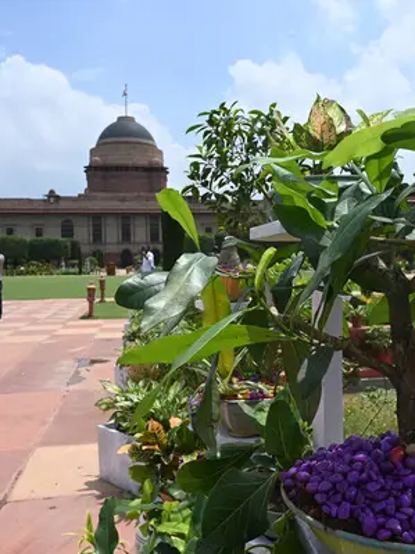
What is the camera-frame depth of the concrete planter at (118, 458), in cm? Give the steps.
Opposite edges: (110, 422), (123, 490)
Physical size across the line of sight ~ 35.9 cm
Size in the image = sqrt((123 - 110)**2 + (490 - 422)**2) = 69 px
Focal length ~ 610 px
Depth = focal length * physical size / size in the image = 610 * 35.9 / 69 = 317.4 cm
